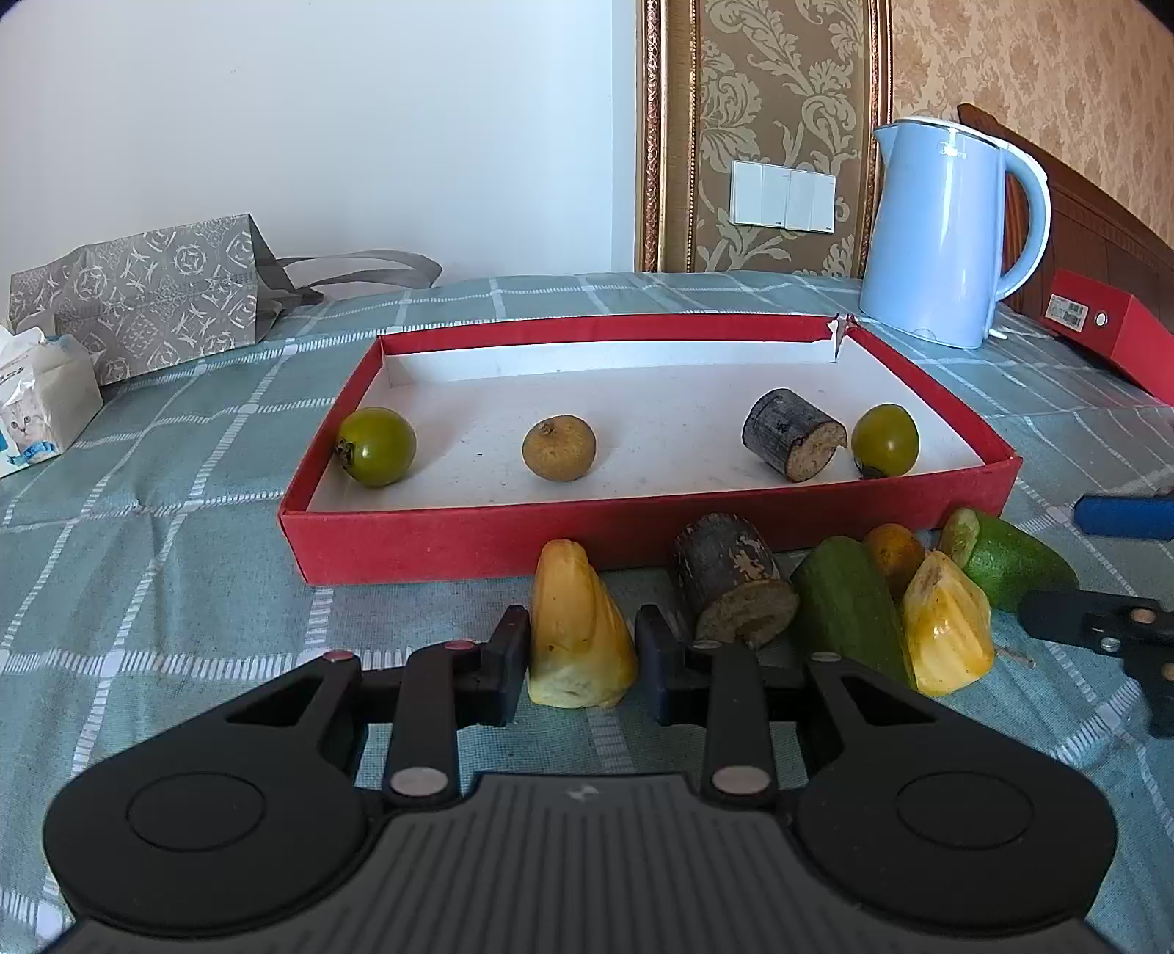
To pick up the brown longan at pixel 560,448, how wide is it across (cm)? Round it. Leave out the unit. 3
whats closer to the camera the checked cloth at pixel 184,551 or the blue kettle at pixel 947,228 checked cloth
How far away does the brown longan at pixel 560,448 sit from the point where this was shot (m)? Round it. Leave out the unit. 0.22
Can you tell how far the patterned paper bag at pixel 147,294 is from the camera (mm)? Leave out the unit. 345
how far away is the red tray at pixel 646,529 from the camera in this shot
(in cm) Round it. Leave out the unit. 18
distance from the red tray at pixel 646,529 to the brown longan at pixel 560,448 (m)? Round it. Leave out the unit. 0.06
